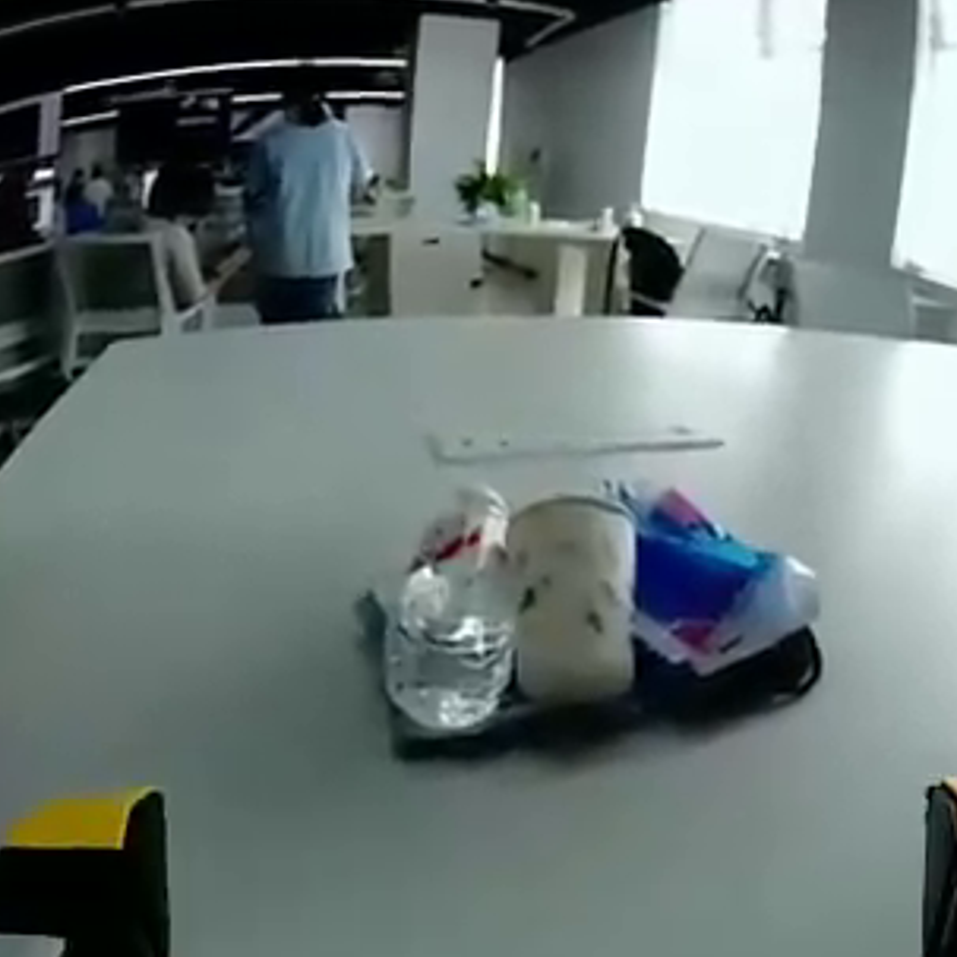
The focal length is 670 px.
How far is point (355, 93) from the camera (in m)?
5.092
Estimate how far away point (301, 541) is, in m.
0.445
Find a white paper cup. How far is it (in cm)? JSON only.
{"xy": [570, 541], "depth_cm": 30.5}
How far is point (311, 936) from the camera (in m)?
0.202
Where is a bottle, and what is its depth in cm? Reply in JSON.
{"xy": [450, 630], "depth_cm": 30.7}
